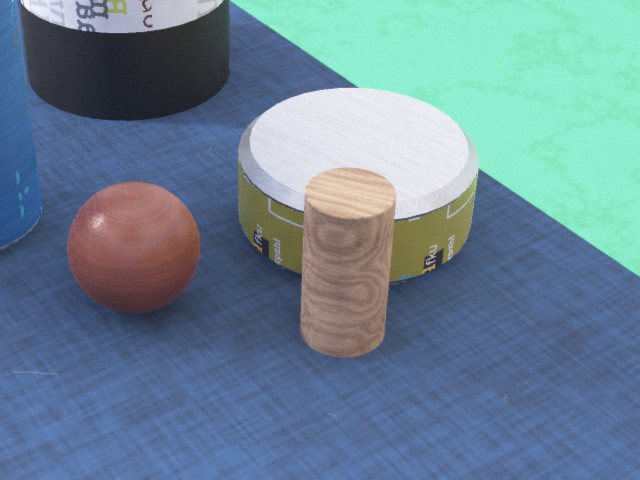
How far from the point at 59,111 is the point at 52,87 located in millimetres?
10

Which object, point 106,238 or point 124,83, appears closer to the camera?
point 106,238

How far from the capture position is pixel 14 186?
0.412 m

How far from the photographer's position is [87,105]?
1.631 ft

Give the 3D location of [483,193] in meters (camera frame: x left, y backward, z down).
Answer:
(-0.063, -0.466, -0.018)

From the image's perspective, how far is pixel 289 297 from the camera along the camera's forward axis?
410mm

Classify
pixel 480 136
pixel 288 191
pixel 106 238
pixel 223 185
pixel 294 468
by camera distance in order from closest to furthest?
pixel 294 468
pixel 106 238
pixel 288 191
pixel 223 185
pixel 480 136

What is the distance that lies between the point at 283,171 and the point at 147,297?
6.5cm

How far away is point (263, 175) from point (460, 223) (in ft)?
0.230

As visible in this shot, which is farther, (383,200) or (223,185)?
(223,185)

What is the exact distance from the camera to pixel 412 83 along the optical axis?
2078 mm

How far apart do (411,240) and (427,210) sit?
0.038 ft

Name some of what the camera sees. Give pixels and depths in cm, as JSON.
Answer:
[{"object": "cylinder", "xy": [346, 260], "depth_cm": 36.3}, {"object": "ball", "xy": [133, 247], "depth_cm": 37.3}]

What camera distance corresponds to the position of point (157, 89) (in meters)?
0.495

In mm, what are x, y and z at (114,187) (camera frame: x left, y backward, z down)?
(66, -387, -17)

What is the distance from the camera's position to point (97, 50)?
1.578 feet

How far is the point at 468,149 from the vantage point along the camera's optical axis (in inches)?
16.72

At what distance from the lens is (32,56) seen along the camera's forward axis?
50.4 cm
